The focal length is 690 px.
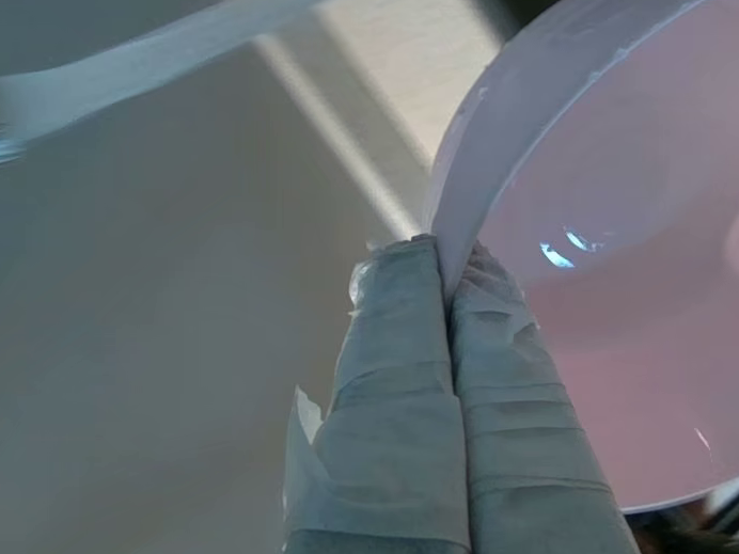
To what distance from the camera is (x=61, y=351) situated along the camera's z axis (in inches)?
19.51

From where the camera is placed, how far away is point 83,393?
19.63 inches

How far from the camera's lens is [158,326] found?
1.707ft

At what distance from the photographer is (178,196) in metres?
0.532

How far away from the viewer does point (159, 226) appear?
1.724 ft

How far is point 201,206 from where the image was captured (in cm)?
53.8

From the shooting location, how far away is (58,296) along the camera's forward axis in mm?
498
